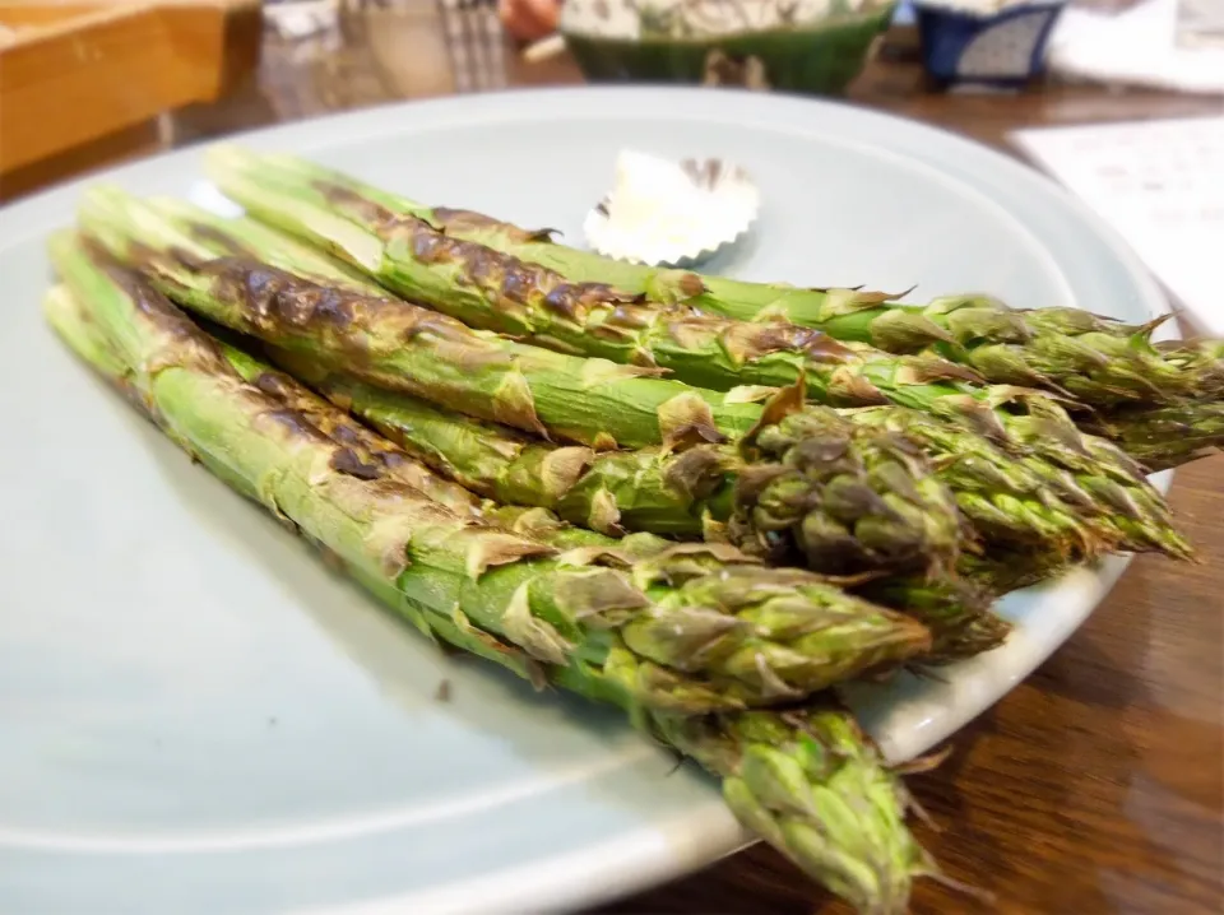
> How much does the asparagus spear located at (969, 474) measure along its longest side (cm)? Just the number.
16.9
